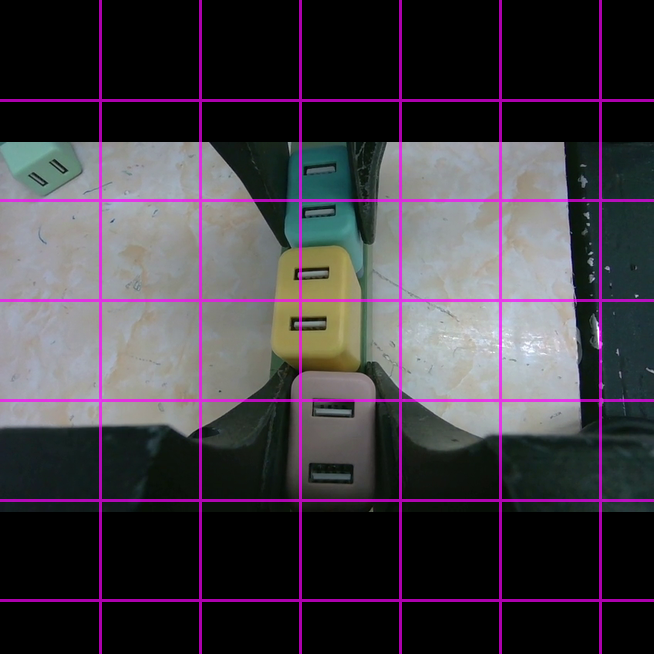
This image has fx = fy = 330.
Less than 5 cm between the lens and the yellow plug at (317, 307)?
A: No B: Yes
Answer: A
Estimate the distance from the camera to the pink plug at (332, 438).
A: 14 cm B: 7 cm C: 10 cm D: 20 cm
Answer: C
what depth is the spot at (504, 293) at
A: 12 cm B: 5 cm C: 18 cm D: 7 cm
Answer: C
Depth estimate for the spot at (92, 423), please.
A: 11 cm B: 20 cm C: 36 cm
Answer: B
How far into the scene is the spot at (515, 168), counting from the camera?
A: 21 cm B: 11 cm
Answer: A
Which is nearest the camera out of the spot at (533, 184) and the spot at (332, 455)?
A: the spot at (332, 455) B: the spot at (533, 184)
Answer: A
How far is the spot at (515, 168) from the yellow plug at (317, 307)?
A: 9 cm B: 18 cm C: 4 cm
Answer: B
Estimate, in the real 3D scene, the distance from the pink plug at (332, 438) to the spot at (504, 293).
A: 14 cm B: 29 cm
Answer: A
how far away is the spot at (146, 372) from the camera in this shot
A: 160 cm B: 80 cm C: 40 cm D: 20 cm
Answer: D
